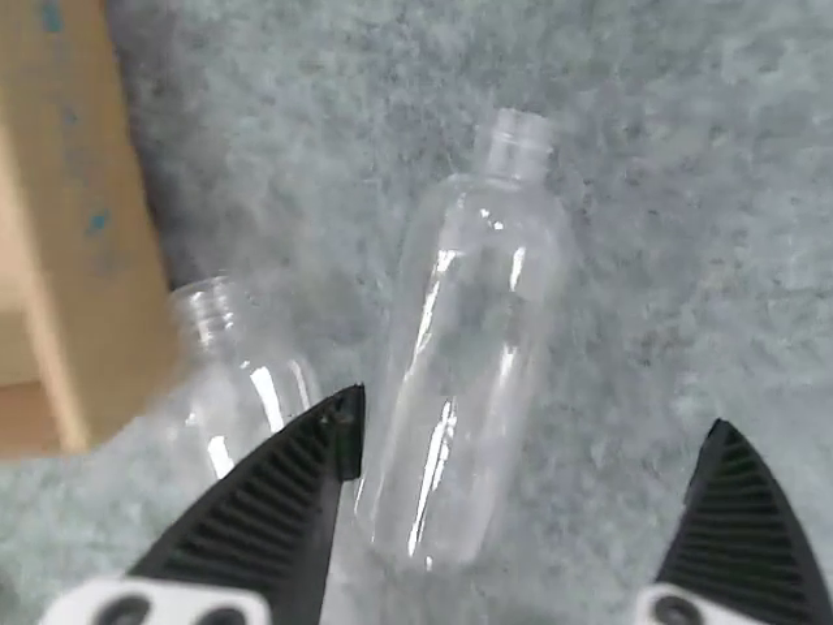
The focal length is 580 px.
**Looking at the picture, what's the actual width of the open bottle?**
About 4.7 cm

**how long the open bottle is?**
About 14.8 cm

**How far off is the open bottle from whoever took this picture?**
About 17.7 cm

